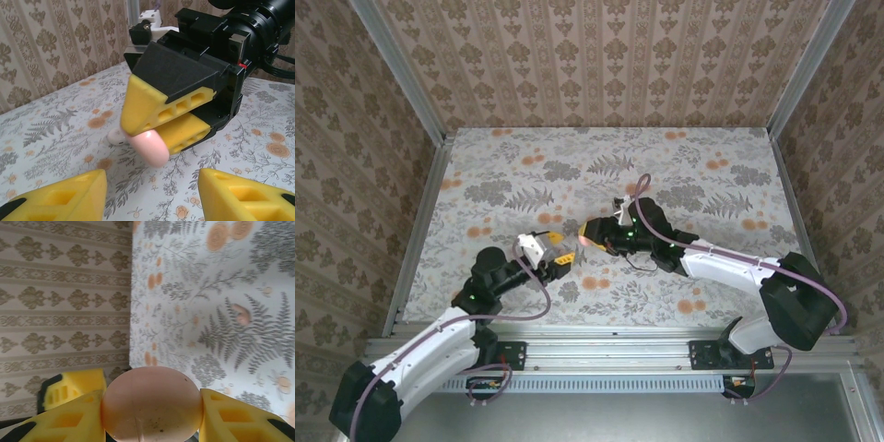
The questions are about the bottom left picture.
Measure longest side of the wireless bluetooth earbud at pixel 242,314. A rough figure will do.

3 cm

Would you say the wireless bluetooth earbud at pixel 242,314 is wider than 3.3 cm? Return a boolean.

false

Estimate how far from the lens the charging case at pixel 152,405 is. A rough figure will do.

7 cm

